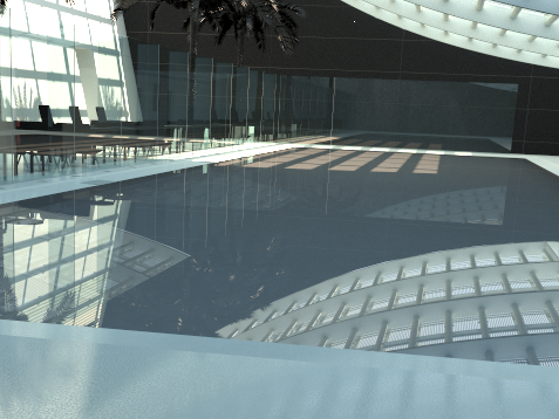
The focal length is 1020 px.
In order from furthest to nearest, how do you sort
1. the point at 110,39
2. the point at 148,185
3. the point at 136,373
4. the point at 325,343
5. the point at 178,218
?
the point at 110,39 → the point at 148,185 → the point at 178,218 → the point at 325,343 → the point at 136,373

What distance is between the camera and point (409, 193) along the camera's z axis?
61.9 feet

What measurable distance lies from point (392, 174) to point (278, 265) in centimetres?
1551

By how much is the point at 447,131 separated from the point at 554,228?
92.6 feet

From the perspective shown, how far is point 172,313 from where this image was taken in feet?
22.6

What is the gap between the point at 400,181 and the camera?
22.1 meters

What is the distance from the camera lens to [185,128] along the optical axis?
27.5 m

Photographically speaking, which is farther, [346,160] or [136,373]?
[346,160]

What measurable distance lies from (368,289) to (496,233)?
505cm

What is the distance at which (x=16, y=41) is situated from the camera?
16472 mm

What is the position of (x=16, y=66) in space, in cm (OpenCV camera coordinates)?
(-413, -222, 1649)

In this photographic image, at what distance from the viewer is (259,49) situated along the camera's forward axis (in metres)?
42.6

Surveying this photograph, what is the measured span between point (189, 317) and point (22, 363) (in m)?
1.76

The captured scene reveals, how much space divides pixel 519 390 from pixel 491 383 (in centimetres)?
16

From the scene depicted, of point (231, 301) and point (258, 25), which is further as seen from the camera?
point (258, 25)

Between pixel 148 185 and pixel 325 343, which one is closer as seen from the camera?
pixel 325 343

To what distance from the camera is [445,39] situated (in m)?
42.2

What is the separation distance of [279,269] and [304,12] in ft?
107

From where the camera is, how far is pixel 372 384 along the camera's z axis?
510 cm

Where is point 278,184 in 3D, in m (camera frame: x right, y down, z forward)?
(-0.03, -0.45, 19.73)

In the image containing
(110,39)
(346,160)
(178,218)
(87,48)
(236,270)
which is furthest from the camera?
(346,160)

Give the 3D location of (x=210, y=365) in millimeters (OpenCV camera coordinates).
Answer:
(-361, 813, 5301)

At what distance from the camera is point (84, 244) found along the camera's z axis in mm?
10111
